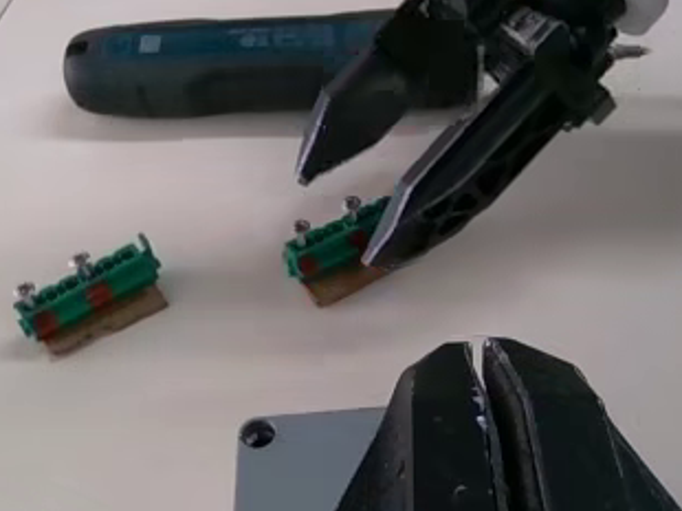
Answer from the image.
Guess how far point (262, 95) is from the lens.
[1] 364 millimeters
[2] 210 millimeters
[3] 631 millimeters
[1] 364 millimeters
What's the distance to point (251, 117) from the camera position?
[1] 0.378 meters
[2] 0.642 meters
[1] 0.378 meters
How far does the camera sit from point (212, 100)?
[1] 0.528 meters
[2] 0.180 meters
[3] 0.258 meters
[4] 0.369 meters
[4] 0.369 meters
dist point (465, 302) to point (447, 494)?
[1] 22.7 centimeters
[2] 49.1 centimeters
[1] 22.7 centimeters
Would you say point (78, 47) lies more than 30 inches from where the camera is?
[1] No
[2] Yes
[1] No
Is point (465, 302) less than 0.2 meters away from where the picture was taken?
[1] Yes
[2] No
[2] No
